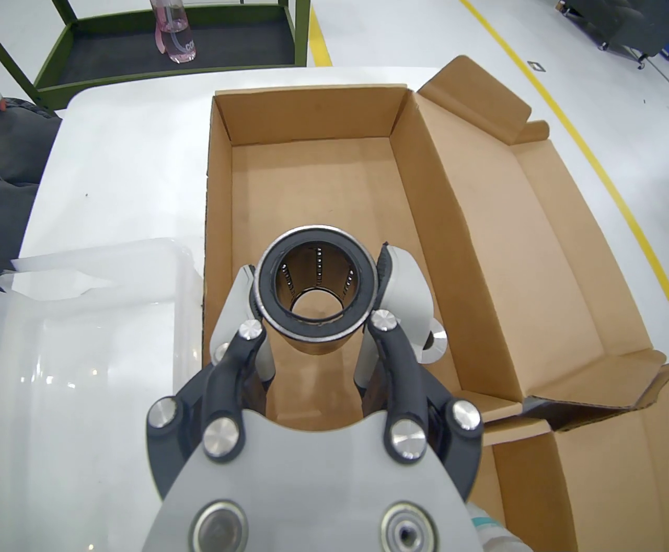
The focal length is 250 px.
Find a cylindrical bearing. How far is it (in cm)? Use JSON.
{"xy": [270, 293], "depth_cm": 10.4}
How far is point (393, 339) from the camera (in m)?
0.082
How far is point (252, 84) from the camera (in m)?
0.354
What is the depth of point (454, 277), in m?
0.225
